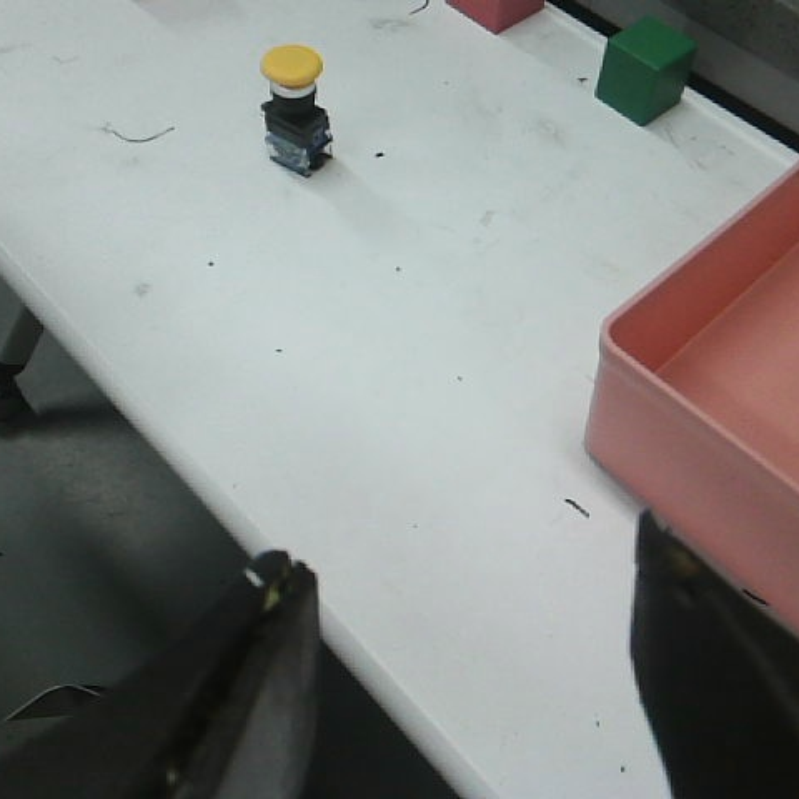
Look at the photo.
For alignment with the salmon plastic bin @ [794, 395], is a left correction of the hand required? no
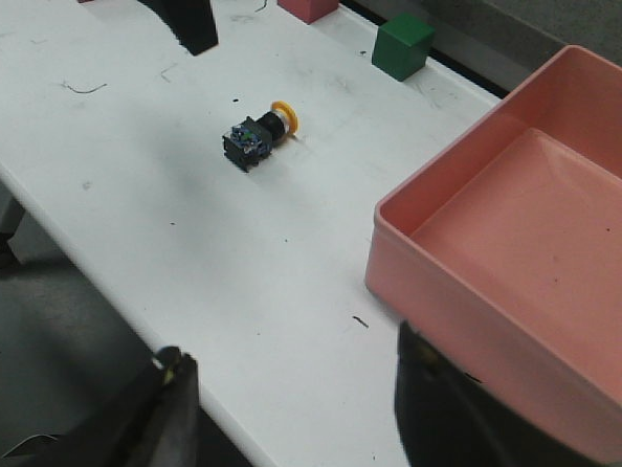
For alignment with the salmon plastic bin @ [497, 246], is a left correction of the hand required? no
